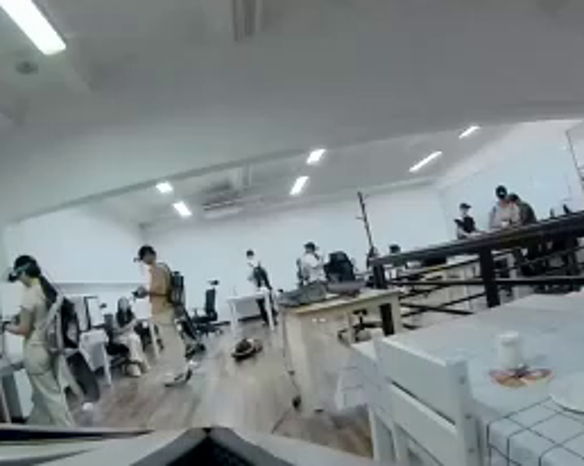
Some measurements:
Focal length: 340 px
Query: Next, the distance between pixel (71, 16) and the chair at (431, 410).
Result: 325 centimetres
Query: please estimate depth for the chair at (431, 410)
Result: 64 centimetres
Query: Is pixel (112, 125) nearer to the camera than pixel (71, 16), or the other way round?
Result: pixel (71, 16)
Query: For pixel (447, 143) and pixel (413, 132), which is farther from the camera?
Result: pixel (447, 143)
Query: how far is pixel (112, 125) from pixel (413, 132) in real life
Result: 287 centimetres
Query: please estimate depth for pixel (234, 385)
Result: 312 centimetres
